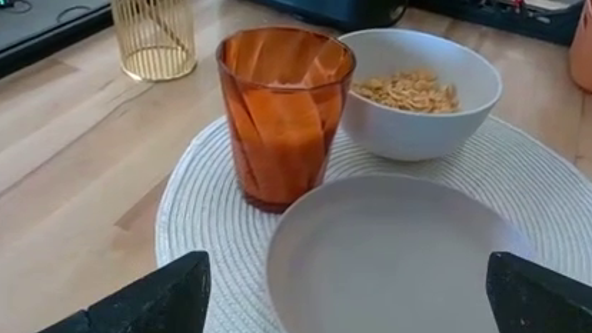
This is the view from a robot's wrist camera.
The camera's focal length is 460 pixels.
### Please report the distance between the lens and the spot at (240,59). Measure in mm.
328 mm

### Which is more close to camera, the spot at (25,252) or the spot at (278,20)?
the spot at (25,252)

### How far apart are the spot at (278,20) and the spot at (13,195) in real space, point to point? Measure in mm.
397 mm

